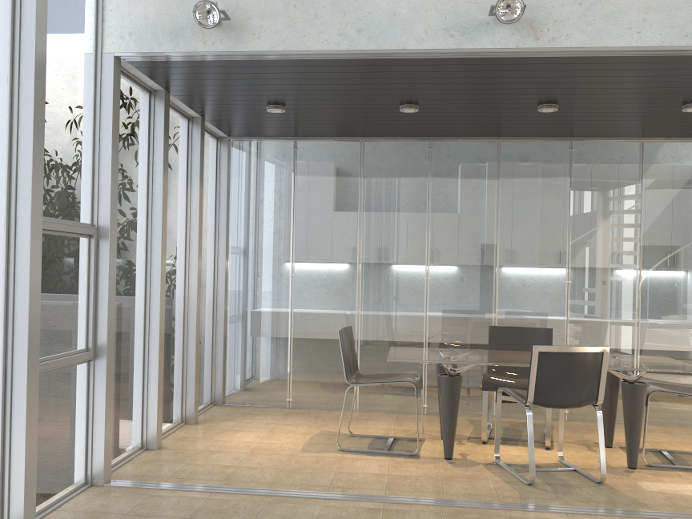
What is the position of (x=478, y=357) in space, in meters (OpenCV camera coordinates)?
(1.01, 0.75, 5.42)

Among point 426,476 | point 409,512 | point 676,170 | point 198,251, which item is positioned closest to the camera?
point 409,512

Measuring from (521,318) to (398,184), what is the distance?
176cm

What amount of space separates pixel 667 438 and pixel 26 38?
5729 millimetres

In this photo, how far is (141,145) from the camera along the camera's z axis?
5189 mm

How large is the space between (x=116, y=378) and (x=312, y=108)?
2.61 metres

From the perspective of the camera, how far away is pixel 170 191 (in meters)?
5.84

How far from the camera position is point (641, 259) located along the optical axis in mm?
6789

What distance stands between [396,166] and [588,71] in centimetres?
262

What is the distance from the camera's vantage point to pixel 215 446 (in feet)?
17.9

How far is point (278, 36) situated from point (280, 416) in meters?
3.67

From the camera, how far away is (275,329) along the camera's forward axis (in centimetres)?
707

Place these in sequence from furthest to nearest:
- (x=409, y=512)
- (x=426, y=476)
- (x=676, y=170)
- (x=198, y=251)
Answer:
(x=676, y=170) > (x=198, y=251) > (x=426, y=476) > (x=409, y=512)

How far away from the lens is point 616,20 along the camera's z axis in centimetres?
414

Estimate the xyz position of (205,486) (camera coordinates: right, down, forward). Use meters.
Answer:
(-0.88, 1.42, 4.40)

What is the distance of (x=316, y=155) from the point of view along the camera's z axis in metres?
7.07

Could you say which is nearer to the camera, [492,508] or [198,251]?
[492,508]

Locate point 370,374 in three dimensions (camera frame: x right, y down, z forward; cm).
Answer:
(20, 95, 587)

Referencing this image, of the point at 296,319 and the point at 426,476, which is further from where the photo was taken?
the point at 296,319

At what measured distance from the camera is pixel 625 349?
6774 millimetres

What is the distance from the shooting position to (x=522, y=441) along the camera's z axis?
19.3 feet

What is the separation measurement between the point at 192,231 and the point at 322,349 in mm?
1781

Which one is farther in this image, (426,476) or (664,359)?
(664,359)
